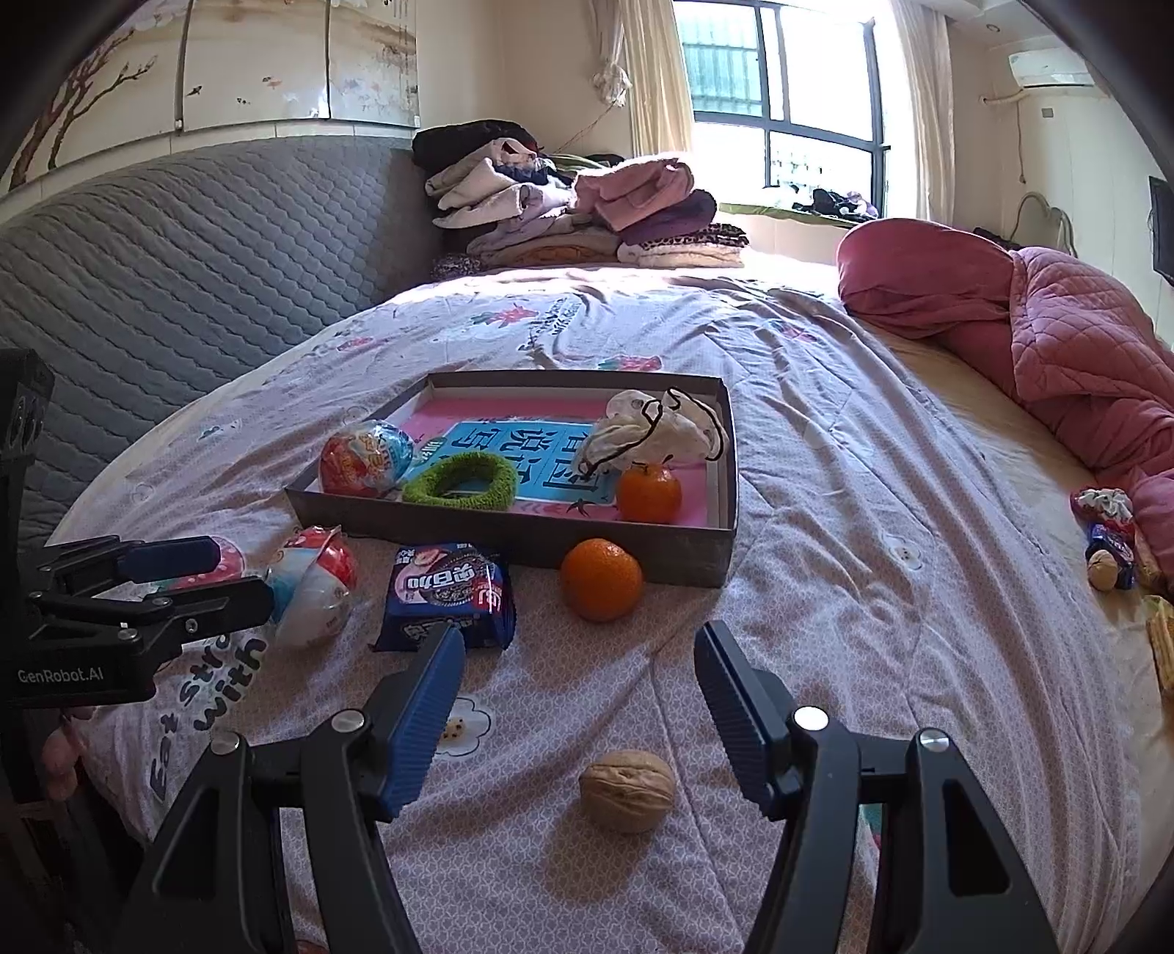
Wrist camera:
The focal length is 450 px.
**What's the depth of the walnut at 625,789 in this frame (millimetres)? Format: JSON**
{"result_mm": 131}

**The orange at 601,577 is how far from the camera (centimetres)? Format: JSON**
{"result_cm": 20.5}

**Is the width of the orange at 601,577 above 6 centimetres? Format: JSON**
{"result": false}

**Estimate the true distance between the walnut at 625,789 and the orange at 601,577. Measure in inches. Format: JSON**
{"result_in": 3.9}

